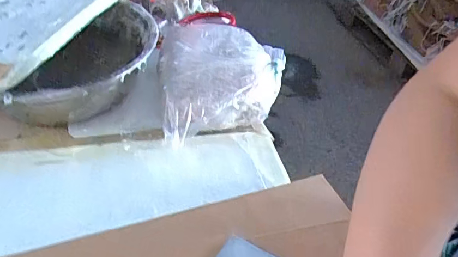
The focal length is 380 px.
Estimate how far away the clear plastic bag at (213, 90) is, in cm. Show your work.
Opposite edges: (157, 66), (285, 66)
Real span ≈ 15.7 cm
Span in pixels = 285 − 157 = 128 px
Distance = focal length × real span ÷ span in pixels = 380 × 15.7 ÷ 128 = 46.6 cm
